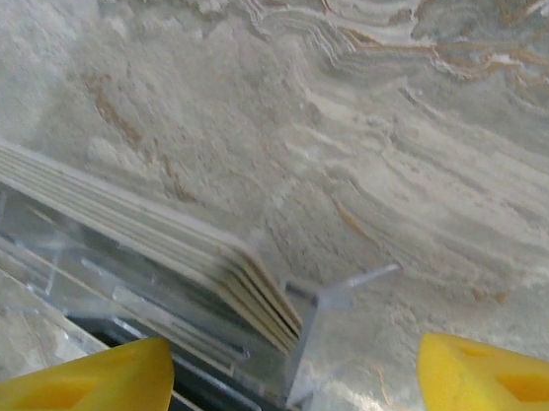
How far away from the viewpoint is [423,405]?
0.483 feet

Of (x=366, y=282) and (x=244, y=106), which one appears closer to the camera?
(x=366, y=282)

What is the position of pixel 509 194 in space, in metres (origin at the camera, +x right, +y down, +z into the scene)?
(0.088, -0.004, 0.140)

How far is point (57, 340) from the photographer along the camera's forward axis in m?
0.242

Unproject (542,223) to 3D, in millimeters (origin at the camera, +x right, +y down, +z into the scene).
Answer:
(97, 6, 134)

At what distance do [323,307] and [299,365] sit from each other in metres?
0.028

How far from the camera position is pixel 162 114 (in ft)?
0.719

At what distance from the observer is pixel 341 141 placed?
0.561 feet

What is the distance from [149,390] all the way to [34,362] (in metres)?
0.219

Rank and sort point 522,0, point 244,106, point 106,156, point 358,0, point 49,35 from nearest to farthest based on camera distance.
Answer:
point 522,0 < point 358,0 < point 244,106 < point 106,156 < point 49,35

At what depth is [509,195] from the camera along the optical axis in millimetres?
140

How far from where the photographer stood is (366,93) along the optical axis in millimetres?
168

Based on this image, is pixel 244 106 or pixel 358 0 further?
pixel 244 106

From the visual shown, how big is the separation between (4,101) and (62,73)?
6.3 centimetres

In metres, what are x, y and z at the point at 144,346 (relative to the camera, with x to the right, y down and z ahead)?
(-0.029, 0.031, 0.086)

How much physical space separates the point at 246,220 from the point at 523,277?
11.9 centimetres

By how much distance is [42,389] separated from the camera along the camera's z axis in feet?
0.235

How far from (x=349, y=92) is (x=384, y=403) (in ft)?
0.437

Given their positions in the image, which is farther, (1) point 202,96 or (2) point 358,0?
(1) point 202,96

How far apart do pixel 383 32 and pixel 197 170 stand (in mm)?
112

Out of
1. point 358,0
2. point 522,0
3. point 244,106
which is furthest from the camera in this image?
point 244,106

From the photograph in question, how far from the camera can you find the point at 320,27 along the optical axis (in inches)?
7.09

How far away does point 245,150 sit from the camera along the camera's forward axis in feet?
0.633
